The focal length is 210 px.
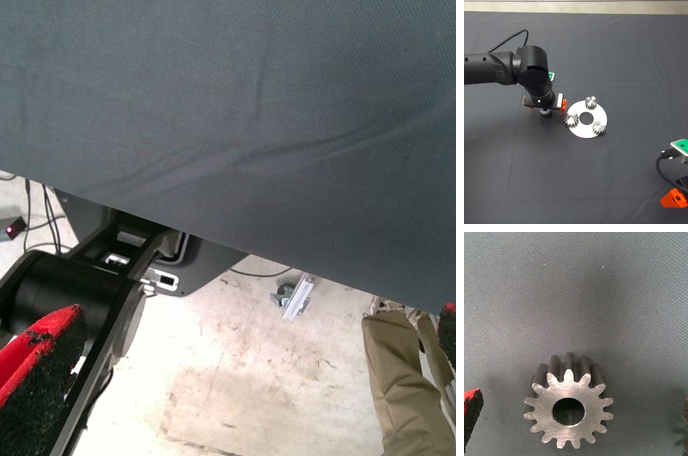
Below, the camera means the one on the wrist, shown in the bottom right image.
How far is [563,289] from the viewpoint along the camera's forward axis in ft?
0.341

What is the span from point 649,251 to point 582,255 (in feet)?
0.105

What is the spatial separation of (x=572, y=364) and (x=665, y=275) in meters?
0.064

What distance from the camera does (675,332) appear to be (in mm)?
113

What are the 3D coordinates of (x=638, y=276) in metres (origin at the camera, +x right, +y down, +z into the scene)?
(0.031, -0.033, 0.104)

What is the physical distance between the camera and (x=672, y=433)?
0.424 feet

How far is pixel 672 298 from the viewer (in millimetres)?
108

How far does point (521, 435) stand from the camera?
12.5 cm

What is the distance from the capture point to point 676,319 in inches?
4.37

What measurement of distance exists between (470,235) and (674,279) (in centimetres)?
10.1

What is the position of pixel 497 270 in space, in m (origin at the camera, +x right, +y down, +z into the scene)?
(-0.039, -0.036, 0.100)

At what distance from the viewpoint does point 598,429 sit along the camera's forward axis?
0.097 m

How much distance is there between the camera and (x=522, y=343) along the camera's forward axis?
4.33 inches

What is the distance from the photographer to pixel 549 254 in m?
0.100

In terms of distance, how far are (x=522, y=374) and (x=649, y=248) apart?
0.092m

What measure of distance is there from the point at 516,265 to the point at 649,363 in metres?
0.087

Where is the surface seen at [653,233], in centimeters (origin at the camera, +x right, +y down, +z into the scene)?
(3.6, -5.2, 10.0)

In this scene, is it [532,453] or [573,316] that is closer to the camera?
[573,316]

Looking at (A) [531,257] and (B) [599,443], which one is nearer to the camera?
(A) [531,257]

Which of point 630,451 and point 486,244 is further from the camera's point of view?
point 630,451
